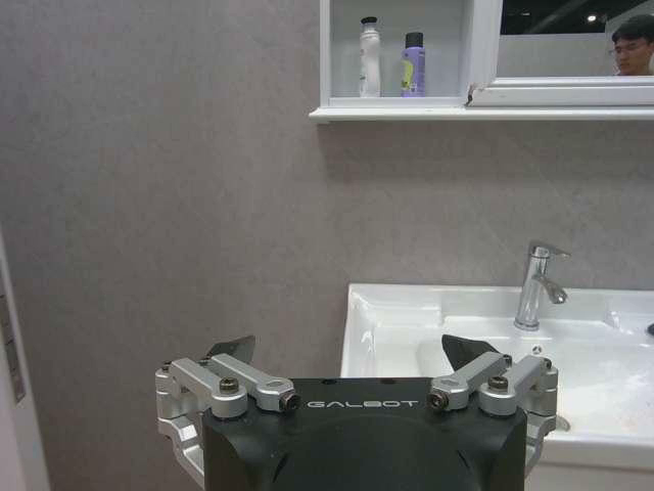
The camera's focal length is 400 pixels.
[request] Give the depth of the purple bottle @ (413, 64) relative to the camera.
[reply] 0.773 metres
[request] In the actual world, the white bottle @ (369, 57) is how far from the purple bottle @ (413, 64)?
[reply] 0.086 metres
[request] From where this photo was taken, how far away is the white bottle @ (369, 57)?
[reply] 0.773 metres
